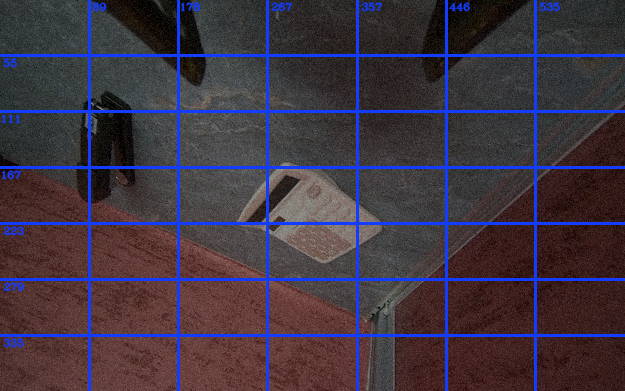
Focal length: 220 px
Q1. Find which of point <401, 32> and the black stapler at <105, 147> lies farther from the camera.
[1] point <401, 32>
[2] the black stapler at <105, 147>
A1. [2]

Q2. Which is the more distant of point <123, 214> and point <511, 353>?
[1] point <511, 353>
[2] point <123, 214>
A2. [2]

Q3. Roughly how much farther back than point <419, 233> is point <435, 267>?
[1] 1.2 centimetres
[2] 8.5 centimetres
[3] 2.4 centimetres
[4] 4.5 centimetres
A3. [2]

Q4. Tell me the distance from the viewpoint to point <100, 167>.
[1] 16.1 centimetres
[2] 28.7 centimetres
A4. [2]

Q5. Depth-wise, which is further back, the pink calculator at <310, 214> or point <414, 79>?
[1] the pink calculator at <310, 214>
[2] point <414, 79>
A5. [1]

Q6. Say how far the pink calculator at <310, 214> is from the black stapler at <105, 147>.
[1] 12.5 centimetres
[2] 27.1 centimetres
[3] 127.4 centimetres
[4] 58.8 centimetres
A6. [2]

